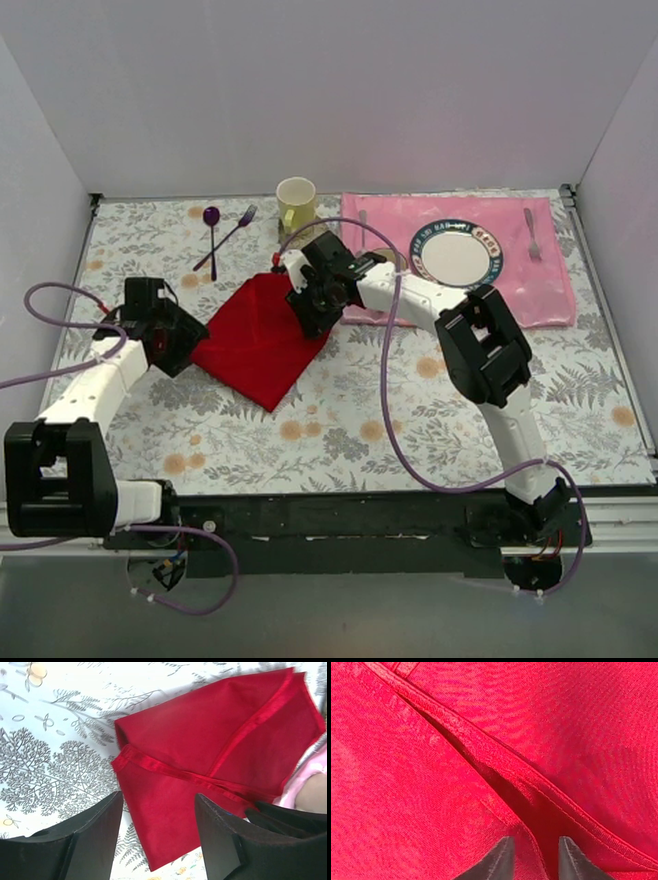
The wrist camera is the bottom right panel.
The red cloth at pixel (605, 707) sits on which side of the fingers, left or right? right
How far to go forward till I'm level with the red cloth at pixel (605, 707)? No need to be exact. around 4 cm
